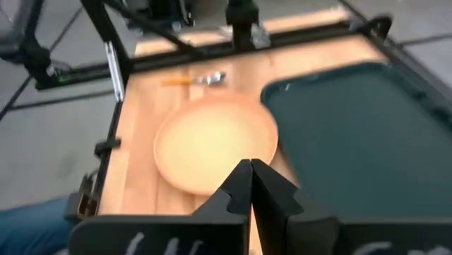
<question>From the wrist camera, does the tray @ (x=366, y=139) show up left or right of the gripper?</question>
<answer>Right.</answer>
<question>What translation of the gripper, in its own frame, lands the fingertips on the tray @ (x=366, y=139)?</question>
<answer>Right: 0.262 m / down: 0.123 m / forward: 0.316 m.</answer>
